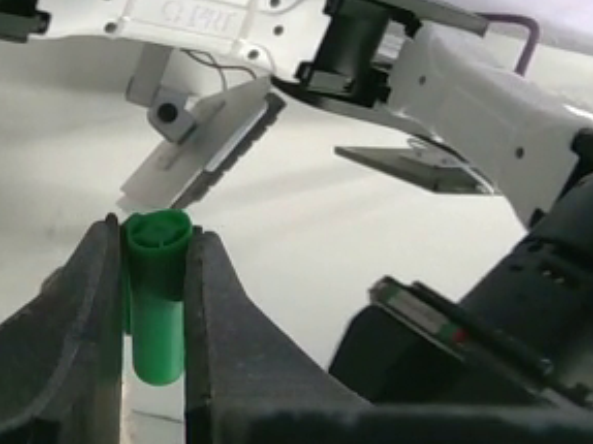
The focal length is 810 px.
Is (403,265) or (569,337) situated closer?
(569,337)

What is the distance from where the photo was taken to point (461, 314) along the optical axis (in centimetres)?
26.7

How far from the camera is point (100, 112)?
39.07 inches

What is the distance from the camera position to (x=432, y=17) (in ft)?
1.777

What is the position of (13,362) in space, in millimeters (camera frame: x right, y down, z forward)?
(-29, 14, 81)

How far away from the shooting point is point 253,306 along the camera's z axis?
0.103 m

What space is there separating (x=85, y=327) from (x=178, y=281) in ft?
0.064

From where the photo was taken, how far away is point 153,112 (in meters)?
0.891

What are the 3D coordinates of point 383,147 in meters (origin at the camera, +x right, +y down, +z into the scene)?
(0.109, -0.097, 1.059)

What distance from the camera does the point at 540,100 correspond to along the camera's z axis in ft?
1.475

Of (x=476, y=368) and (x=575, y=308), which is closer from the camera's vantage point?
(x=476, y=368)

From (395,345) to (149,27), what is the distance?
26.2 cm

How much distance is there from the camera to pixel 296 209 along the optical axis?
1237mm

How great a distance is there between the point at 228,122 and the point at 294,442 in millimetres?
723

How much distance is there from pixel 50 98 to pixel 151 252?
0.901m

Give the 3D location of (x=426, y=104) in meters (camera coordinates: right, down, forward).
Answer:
(0.079, -0.074, 0.511)

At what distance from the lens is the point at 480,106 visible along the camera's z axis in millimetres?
469

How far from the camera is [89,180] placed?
112.2 cm

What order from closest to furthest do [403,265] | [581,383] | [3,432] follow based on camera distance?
[3,432], [581,383], [403,265]

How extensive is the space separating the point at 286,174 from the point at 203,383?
1087 millimetres

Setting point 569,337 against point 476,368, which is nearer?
point 476,368

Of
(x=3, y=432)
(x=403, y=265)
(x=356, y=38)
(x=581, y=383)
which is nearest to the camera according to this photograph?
(x=3, y=432)
